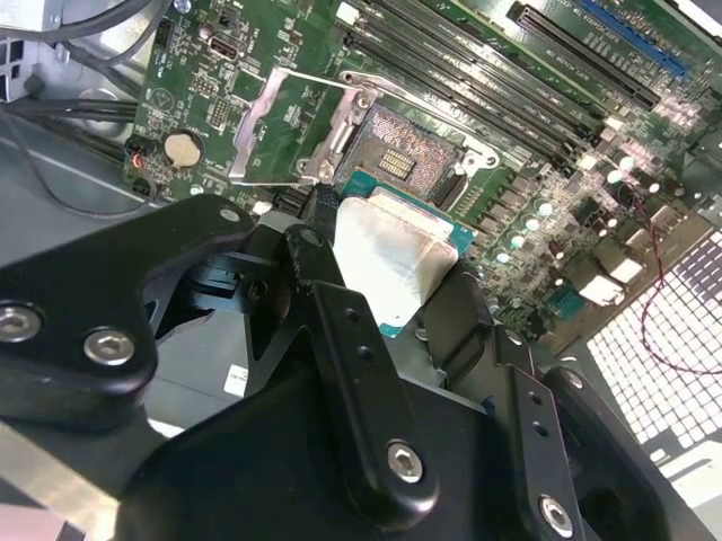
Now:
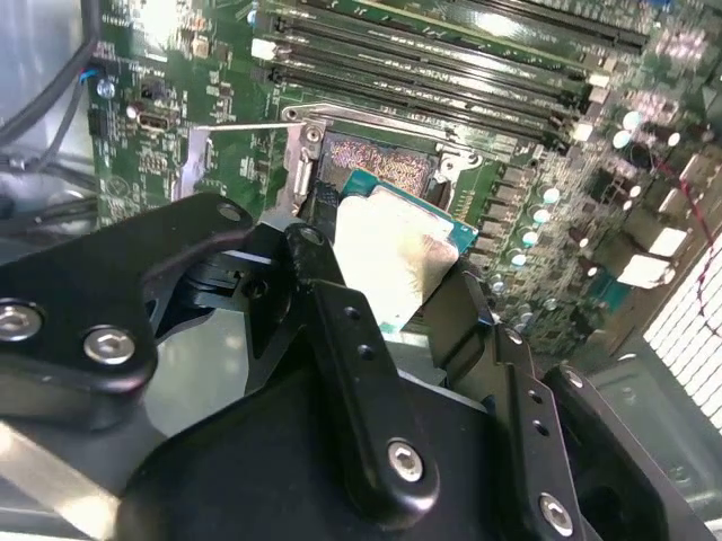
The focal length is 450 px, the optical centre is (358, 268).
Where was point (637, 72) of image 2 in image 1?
[642, 125]
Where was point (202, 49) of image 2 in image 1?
out of view
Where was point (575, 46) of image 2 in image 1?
[601, 89]
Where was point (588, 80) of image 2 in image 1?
[605, 120]
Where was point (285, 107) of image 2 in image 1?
[345, 70]
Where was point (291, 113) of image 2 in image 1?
[348, 76]
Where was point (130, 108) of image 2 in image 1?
[203, 29]
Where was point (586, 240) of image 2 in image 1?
[561, 254]
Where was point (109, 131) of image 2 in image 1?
[172, 44]
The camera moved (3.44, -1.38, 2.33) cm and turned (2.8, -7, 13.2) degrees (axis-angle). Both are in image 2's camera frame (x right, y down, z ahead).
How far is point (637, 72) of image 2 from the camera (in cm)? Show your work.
Match in image 1: (642, 125)
Lens distortion: small
With the camera's turn undone = (642, 125) rotated by (-2.8, 7, -13.2) degrees = (677, 66)
Parallax in x = 677 − 637 = 40 px
Pixels from centre = 677 − 358 = 319 px
Depth = (focal length × move right − pixels from centre × move ahead) ÷ parallax = (450 × 3.44 − 319 × 2.33) ÷ 40 = (1548 − 743.27) ÷ 40 = 804.73 ÷ 40 = 20.1 cm
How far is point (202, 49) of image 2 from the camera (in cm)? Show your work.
Match in image 1: out of view, so can't triangulate
Estimated depth ≈ 20.0 cm
